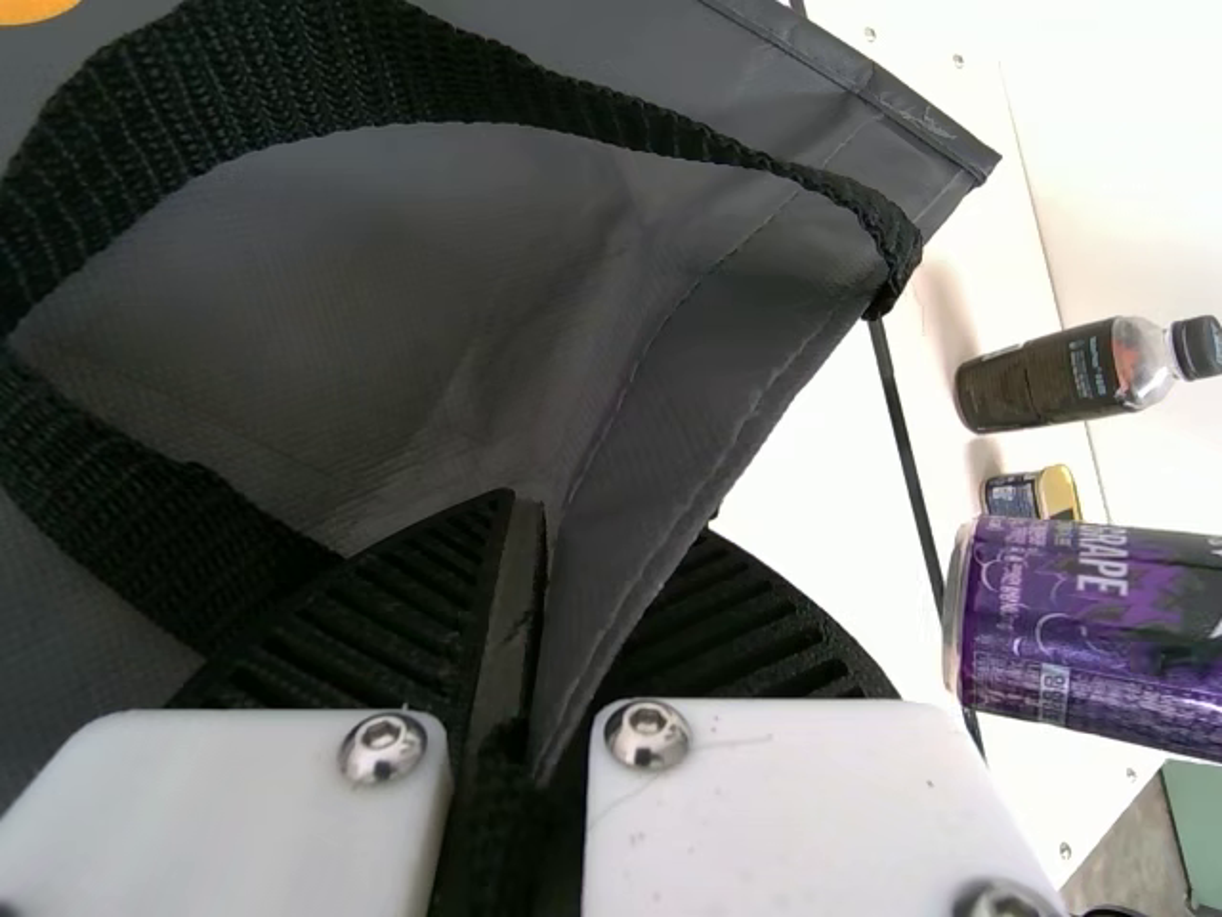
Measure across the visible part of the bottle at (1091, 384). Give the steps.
Physical size ≈ 6.3 cm
Endpoints: (1082, 327), (1097, 417)
Size in pixels = √((1097 - 1082)² + (417 - 327)²) = 91 px
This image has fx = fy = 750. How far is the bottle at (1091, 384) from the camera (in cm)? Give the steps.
Distance from the camera = focal length · physical size / size in pixels = 750 · 6.3 / 91 = 51.9 cm
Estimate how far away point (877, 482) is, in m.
0.51
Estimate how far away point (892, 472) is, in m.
0.52
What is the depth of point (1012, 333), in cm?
65.0
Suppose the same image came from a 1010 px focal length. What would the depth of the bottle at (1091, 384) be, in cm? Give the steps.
Distance from the camera = focal length · physical size / size in pixels = 1010 · 6.3 / 91 = 69.9 cm
